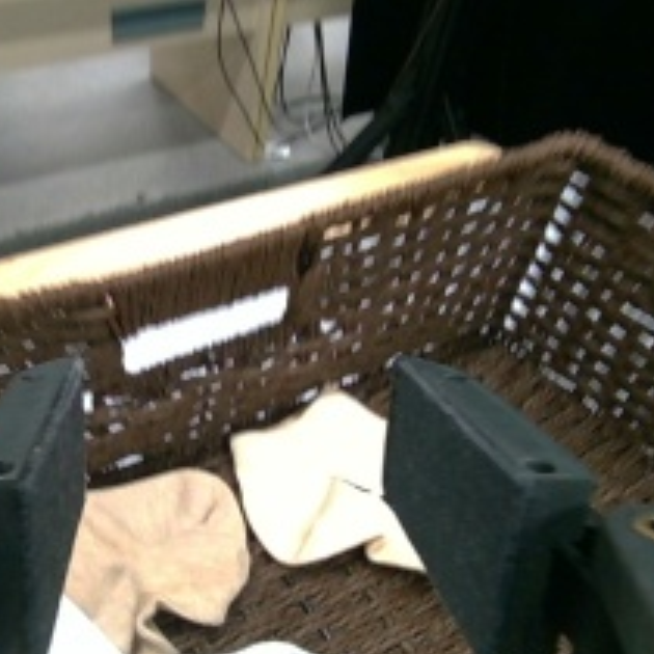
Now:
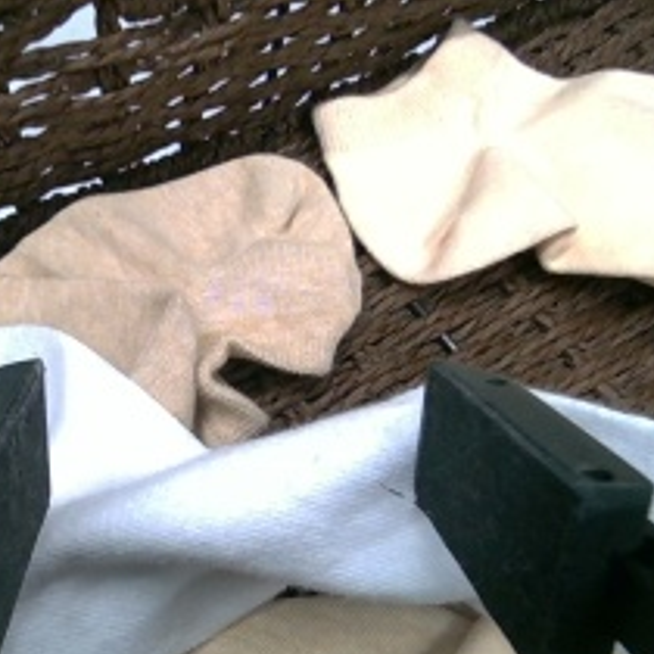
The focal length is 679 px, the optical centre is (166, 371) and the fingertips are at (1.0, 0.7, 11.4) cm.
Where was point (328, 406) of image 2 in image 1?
[223, 646]
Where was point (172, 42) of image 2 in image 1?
[137, 410]
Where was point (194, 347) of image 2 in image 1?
[135, 602]
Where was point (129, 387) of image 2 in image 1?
[93, 628]
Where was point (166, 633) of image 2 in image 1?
out of view
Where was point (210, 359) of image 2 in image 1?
[144, 612]
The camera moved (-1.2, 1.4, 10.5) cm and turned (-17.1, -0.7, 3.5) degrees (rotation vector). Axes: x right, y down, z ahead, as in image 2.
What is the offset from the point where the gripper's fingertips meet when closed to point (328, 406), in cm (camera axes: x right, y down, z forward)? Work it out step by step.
In image 1: (223, 646)
Lens distortion: small
Without the rotation = (223, 646) rotated by (17.1, 0.7, -3.5) degrees = (237, 426)
Parallax in x = 237 - 328 = -91 px
Pixels from centre = 237 - 166 = 71 px
Depth = (focal length · move right - pixels from centre · move ahead) / parallax = (679 · (-1.2) - 71 · 10.5) / (-91) = (-814.8 - 745.5) / (-91) = -1560.3 / (-91) = 17.1 cm
Right of the camera = (x - centre x) · depth / focal length = (328 - 166) · 17.1 / 679 = 4.1 cm
Down from the camera = (y - centre y) · depth / focal length = (406 - 371) · 17.1 / 679 = 0.9 cm
From the fingertips = (right, down, depth) - fingertips = (4.1, 0.9, 17.1) - (1.0, 0.7, 11.4) = (3.1, 0.2, 5.7) cm
Between the fingers? no
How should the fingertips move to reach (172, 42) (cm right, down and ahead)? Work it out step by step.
In image 1: (137, 410)
Lens distortion: small
Without the rotation = (137, 410) rotated by (17.1, 0.7, -3.5) degrees = (141, 206)
Parallax in y = 206 - 42 = 164 px
Pixels from centre = 206 - 371 = -165 px
Depth = (focal length · move down - pixels from centre · move ahead) / parallax = (679 · 1.4 - (-165) · 10.5) / 164 = (950.6 - (-1732.5)) / 164 = 2683.1 / 164 = 16.4 cm
Right of the camera = (x - centre x) · depth / focal length = (172 - 166) · 16.4 / 679 = 0.1 cm
Down from the camera = (y - centre y) · depth / focal length = (42 - 371) · 16.4 / 679 = -7.9 cm
From the fingertips = (right, down, depth) - fingertips = (0.1, -7.9, 16.4) - (1.0, 0.7, 11.4) = (-0.9, -8.6, 5.0) cm
Between the fingers? no
